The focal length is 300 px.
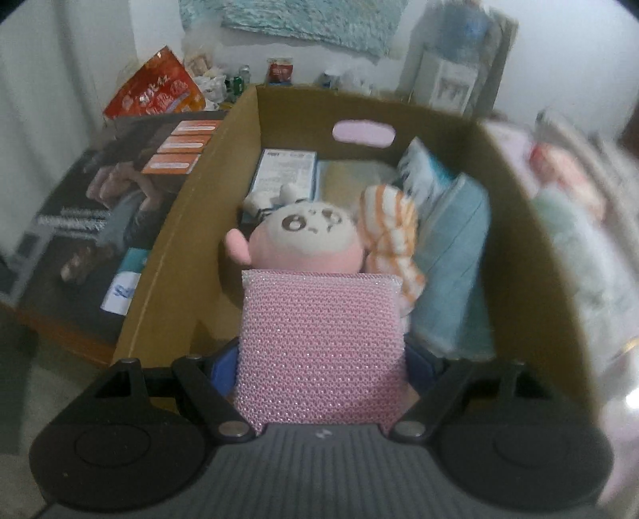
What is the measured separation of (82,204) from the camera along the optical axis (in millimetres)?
404

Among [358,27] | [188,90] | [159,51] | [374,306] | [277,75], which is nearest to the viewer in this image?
[374,306]

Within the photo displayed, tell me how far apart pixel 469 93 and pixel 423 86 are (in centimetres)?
28.3

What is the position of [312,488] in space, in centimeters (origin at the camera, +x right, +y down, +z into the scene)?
(-0.2, 4.0, 4.5)

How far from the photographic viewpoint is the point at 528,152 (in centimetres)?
51.9

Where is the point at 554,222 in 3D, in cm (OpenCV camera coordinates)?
(24.0, -5.0, 23.6)

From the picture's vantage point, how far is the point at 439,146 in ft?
1.154

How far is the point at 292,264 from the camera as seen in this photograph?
8.98 inches

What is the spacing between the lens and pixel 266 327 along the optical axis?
12.2 cm

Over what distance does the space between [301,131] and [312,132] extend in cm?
1.5

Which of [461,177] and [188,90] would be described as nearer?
[461,177]

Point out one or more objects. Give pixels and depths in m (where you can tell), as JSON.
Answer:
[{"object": "dark printed flat box", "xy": [104, 223], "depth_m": 0.382}, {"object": "open cardboard box", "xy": [188, 223], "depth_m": 0.191}, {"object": "orange-striped cloth", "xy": [393, 235], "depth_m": 0.244}, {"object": "folded light blue cloth", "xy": [451, 271], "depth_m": 0.244}, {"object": "pink-and-white plush toy", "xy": [303, 235], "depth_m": 0.228}, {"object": "pink mesh sponge", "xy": [320, 343]}]

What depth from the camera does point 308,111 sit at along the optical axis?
337 millimetres

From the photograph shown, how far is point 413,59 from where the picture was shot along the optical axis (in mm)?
1450

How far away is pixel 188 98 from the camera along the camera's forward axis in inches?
45.82

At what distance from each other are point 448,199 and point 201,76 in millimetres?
1711

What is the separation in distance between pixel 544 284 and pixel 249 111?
343 millimetres

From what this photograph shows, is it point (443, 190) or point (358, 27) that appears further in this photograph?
point (358, 27)
